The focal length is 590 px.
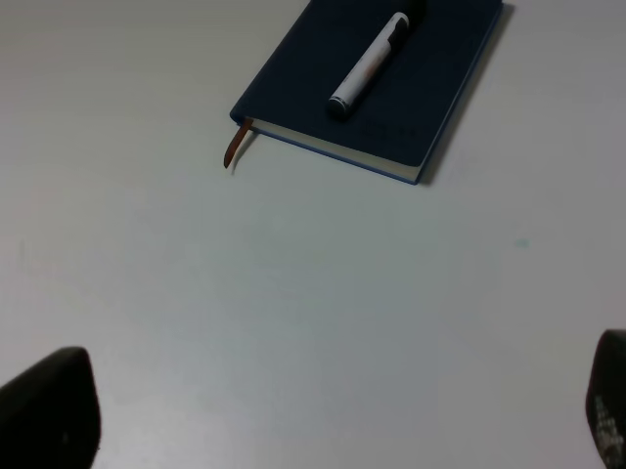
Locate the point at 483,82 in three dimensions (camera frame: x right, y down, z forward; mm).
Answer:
(128, -120, 461)

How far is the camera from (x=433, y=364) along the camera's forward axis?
13.72 inches

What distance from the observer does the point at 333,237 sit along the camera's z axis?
15.65 inches

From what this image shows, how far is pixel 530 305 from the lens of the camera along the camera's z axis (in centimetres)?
36.4

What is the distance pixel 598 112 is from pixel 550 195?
87 millimetres

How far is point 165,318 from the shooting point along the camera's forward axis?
375mm

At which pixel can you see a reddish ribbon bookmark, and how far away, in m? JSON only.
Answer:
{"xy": [236, 144], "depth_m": 0.433}

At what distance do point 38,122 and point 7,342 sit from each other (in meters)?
0.184

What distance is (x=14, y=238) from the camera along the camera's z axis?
41.3 cm

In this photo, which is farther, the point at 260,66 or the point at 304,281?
the point at 260,66

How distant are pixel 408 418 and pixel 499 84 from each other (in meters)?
0.268

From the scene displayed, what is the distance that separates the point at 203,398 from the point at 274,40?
30.3 centimetres

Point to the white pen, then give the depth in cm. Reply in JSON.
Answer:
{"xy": [369, 64], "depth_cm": 43.7}

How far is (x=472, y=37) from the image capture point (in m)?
0.466

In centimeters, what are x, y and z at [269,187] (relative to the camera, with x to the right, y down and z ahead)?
(-3.5, -3.7, 42.3)

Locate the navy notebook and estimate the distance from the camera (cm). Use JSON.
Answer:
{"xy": [430, 89], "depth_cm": 44.0}

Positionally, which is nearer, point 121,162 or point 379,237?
point 379,237

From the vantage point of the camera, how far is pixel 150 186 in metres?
0.430

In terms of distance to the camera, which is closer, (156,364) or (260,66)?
(156,364)

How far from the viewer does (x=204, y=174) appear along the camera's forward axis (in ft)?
1.418
